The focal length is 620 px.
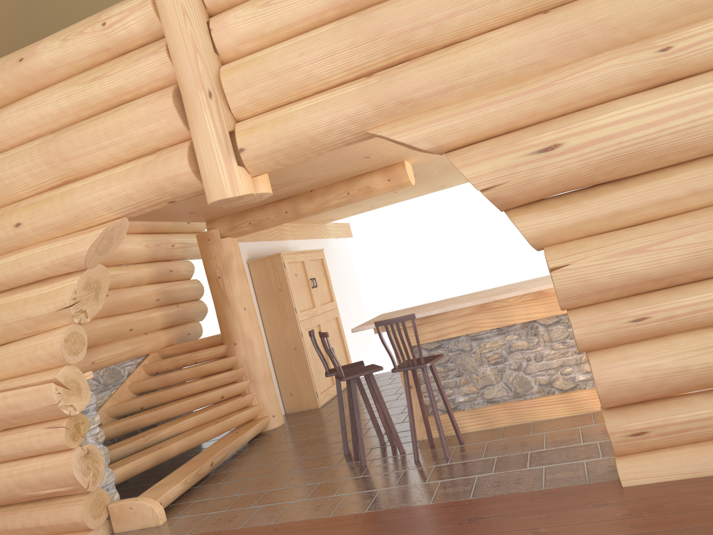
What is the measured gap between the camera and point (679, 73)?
3954mm

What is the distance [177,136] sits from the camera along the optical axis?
200 inches

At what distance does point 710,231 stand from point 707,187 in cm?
30

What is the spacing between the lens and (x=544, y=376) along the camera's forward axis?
5.92 m

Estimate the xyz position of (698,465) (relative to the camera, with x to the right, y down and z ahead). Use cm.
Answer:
(216, 125, 390)

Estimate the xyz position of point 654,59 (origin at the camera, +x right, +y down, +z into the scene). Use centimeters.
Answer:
(189, -132, 393)

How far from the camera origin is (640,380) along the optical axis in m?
4.01

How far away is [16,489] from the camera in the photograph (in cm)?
567

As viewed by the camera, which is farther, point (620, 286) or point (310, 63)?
point (310, 63)

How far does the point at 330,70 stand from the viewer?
15.1ft

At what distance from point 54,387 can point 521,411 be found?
4302 mm

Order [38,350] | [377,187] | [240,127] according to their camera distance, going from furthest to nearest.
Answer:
[377,187]
[38,350]
[240,127]

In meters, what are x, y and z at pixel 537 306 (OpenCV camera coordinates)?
(1.70, 0.36, 5.82)

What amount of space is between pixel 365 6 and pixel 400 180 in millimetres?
3379

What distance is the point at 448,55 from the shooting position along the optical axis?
170 inches

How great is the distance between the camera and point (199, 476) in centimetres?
660

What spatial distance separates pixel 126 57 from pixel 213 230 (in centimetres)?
366

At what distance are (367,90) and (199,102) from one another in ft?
4.39

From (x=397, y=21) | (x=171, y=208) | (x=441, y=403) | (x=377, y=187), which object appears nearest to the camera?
(x=397, y=21)

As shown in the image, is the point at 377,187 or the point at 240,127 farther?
the point at 377,187

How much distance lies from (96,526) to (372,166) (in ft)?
16.0

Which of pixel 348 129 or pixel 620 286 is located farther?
pixel 348 129

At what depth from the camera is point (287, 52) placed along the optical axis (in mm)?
4641
